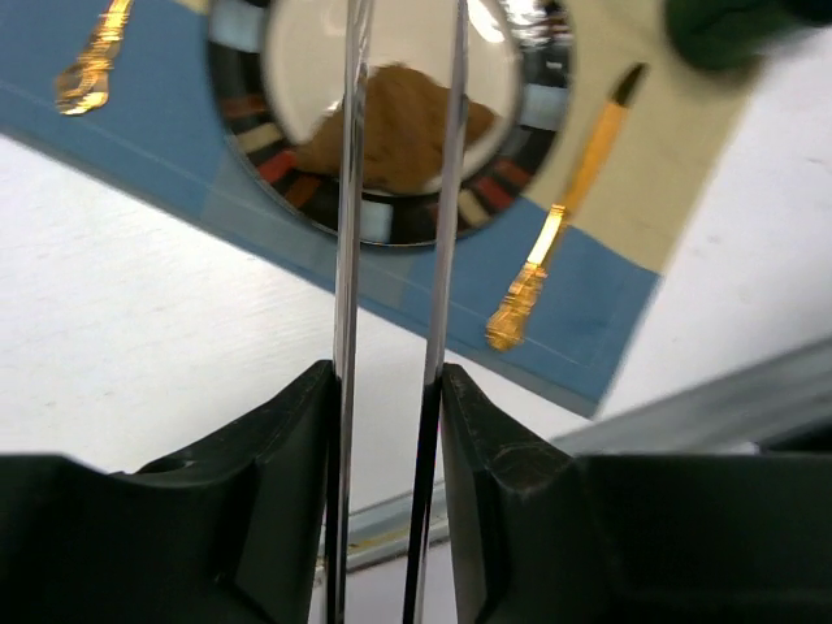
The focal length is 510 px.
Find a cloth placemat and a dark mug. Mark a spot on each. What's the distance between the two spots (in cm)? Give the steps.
Cloth placemat: pixel (154, 142), depth ≈ 30.9 cm
Dark mug: pixel (715, 33), depth ≈ 32.7 cm
Difference across the image ≈ 36.3 cm
Depth difference = 32.7 - 30.9 = 1.8 cm
Distance = √(difference across the image² + depth difference²) = √(36.3² + 1.8²) = 36.3 cm
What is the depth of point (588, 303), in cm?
37.3
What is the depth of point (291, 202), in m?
0.31
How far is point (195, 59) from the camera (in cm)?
30.7
